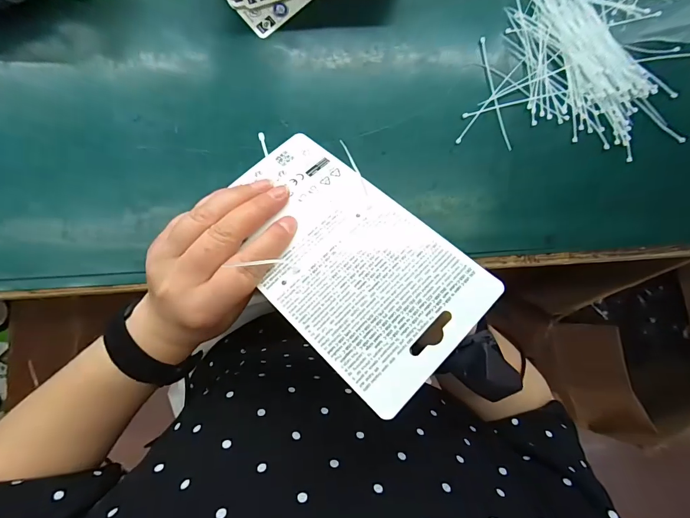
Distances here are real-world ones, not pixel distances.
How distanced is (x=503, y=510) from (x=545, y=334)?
0.807 metres

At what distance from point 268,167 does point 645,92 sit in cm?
40.7

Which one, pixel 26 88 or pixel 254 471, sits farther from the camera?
pixel 26 88

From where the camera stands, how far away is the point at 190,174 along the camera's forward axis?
0.331m

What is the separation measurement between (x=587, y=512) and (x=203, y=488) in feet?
0.809

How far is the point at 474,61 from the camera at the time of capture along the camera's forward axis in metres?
0.363

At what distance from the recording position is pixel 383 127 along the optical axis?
1.153 feet

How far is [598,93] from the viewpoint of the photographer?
14.67 inches

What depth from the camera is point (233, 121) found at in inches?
13.29

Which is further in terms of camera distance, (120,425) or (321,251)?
(120,425)

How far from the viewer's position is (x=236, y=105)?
33.7 centimetres

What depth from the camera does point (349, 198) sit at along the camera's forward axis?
0.764ft

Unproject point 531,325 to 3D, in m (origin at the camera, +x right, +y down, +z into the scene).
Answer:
(0.496, 0.178, 0.941)

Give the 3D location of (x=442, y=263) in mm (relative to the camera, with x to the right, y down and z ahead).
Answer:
(57, 3, 208)

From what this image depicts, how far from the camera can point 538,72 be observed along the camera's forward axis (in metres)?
0.368

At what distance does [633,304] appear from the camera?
3.647 ft

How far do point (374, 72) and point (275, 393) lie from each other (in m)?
0.309

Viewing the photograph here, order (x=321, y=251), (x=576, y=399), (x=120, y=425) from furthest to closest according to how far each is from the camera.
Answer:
1. (x=576, y=399)
2. (x=120, y=425)
3. (x=321, y=251)

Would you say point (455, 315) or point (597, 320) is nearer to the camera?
point (455, 315)

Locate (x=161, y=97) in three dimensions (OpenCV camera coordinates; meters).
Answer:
(-0.169, -0.149, 0.327)

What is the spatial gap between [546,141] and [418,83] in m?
0.150

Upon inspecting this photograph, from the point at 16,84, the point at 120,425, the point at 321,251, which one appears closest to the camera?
the point at 321,251

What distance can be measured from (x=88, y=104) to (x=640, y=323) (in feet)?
4.652
